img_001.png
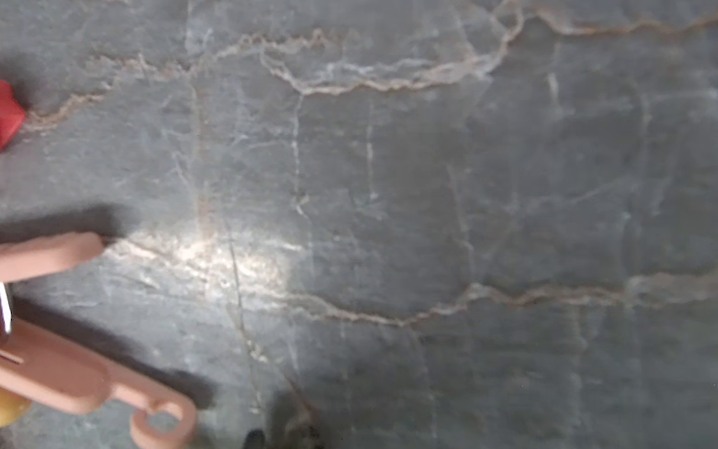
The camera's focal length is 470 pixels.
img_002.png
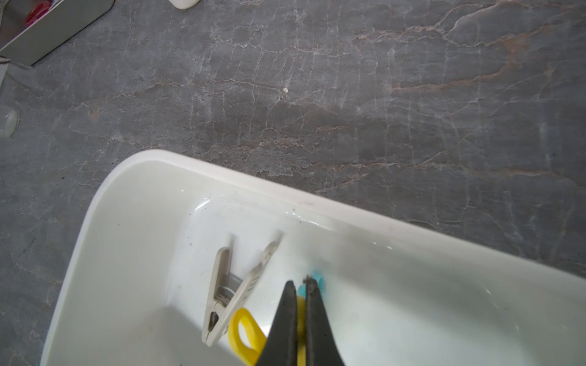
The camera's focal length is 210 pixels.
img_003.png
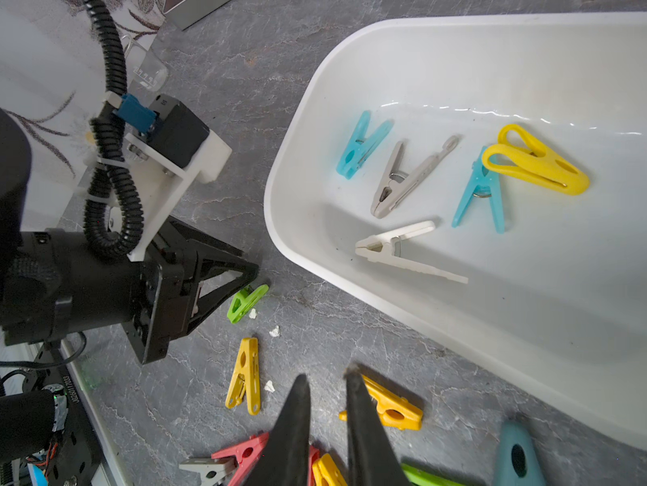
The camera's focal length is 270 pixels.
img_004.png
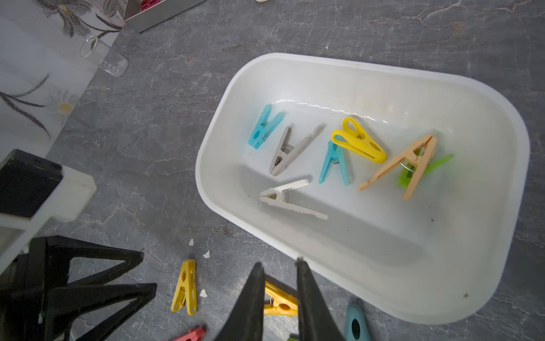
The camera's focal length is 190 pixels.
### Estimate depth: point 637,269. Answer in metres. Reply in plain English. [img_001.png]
Point 637,269 sits about 0.08 m away.

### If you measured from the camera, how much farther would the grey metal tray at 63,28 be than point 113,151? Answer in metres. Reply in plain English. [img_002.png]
Around 0.05 m, I think.

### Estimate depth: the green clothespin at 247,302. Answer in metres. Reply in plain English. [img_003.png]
Roughly 0.25 m.

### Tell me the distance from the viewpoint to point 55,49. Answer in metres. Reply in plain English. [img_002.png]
It's 0.30 m away.

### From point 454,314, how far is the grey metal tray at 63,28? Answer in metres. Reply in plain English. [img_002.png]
approx 0.49 m

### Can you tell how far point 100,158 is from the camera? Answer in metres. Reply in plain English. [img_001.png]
It's 0.09 m away.

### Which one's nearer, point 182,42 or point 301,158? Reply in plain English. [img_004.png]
Point 301,158, by the look of it.

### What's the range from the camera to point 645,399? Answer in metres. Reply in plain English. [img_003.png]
It's roughly 0.12 m from the lens.

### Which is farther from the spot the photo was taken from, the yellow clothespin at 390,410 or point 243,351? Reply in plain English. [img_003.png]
Point 243,351 is more distant.

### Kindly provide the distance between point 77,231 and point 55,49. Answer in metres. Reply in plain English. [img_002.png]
Straight line: 0.26 m.

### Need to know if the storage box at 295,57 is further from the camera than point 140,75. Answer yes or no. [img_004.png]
no

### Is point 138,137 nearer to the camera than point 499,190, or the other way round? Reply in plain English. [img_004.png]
Point 499,190.

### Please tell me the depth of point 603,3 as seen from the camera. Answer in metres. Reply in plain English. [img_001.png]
Maybe 0.07 m.

